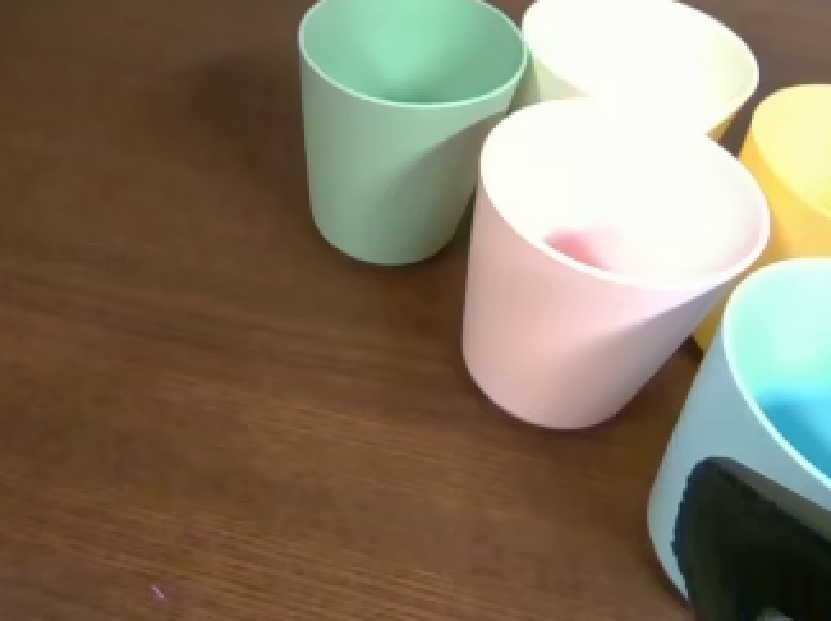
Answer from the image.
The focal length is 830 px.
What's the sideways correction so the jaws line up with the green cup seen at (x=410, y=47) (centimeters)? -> 4.4 centimeters right, roughly.
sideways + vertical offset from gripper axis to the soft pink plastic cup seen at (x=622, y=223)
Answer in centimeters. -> Move 10.8 centimeters right and 4.9 centimeters down.
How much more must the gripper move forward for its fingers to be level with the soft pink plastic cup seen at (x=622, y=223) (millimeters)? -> Approx. 171 millimeters.
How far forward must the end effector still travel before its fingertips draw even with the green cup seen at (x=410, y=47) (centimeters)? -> Estimated 23.6 centimeters.
